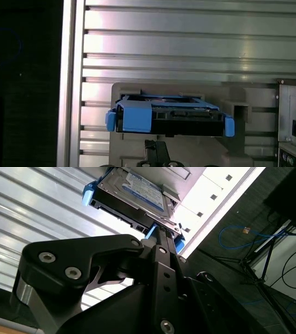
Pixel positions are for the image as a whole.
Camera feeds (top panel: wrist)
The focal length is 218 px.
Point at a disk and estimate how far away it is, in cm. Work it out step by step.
Location: (170, 116)
Edges: (109, 110), (233, 119)
Apparent size = sqrt((233 - 109)**2 + (119 - 110)**2) = 124 px
Physical size ~ 11.4 cm
Depth = focal length * physical size / apparent size = 218 * 11.4 / 124 = 20.0 cm
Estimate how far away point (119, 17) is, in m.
0.360
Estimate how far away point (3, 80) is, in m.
1.147
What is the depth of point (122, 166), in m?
0.336
